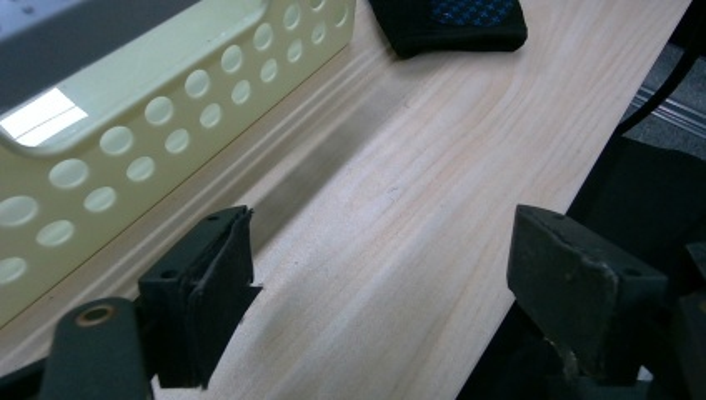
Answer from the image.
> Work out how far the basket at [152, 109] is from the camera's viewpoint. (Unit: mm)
Maybe 109 mm.
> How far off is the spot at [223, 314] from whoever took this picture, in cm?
Approximately 7.9 cm.
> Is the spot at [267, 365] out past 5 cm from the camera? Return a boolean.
True
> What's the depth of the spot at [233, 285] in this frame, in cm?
8.5 cm.
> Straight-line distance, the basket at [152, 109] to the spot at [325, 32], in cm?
Best guess: 8.3 cm.
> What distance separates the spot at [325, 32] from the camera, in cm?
Maybe 15.7 cm.
